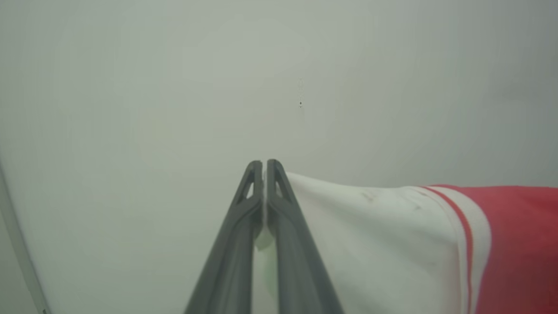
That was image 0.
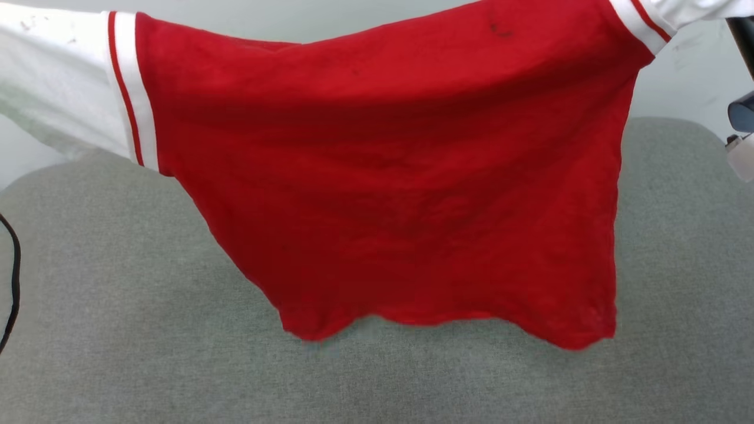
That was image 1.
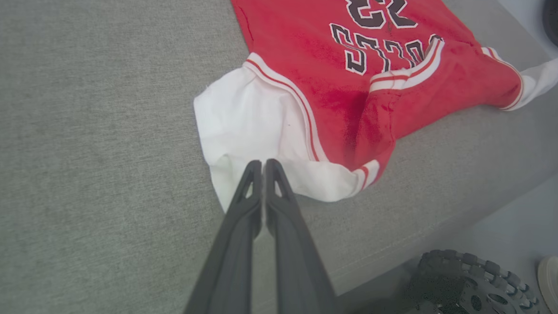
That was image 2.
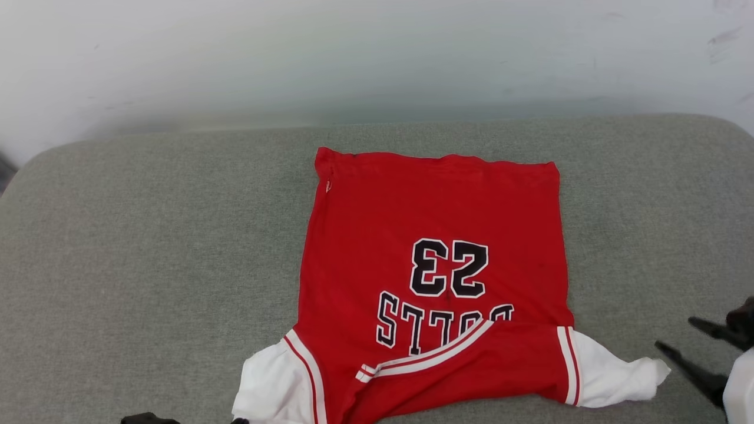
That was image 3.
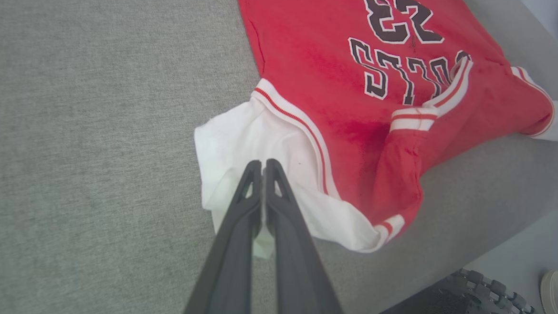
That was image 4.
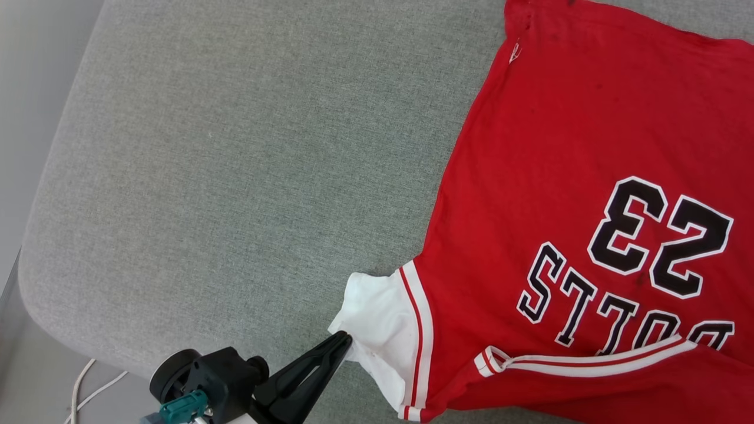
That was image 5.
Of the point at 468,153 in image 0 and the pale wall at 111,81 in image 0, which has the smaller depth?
pale wall at 111,81 in image 0
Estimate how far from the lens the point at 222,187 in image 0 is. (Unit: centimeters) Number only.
60.7
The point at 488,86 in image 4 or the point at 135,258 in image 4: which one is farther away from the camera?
point at 488,86 in image 4
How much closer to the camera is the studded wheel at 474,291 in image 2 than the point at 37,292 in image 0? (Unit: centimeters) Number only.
18.5
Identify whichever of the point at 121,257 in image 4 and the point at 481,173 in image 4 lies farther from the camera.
point at 481,173 in image 4
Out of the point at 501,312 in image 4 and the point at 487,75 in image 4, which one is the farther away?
point at 501,312 in image 4
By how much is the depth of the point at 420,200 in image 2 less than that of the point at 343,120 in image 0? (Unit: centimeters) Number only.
41.9
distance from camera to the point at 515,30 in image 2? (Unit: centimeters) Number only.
41.8
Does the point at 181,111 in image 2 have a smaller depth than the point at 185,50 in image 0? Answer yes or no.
Yes.
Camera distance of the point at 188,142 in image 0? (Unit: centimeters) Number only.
58.7
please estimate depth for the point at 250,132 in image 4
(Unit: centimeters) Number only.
16.1
